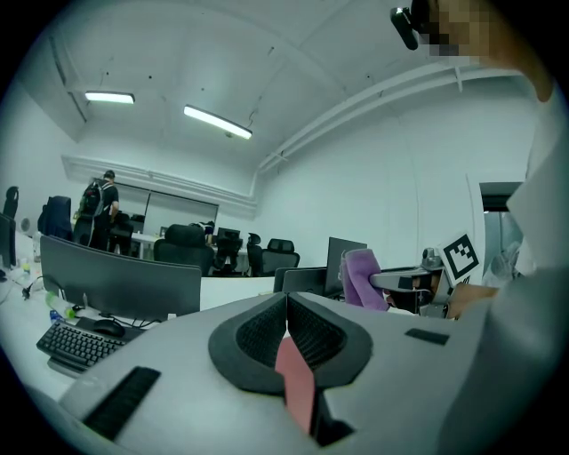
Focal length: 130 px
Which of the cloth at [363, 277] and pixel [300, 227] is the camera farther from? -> pixel [300, 227]
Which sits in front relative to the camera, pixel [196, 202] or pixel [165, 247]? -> pixel [165, 247]
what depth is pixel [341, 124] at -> about 1.81 m
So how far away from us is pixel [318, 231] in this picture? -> about 1.89 m
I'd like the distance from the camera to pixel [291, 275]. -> about 0.70 m
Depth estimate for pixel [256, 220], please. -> about 3.69 m
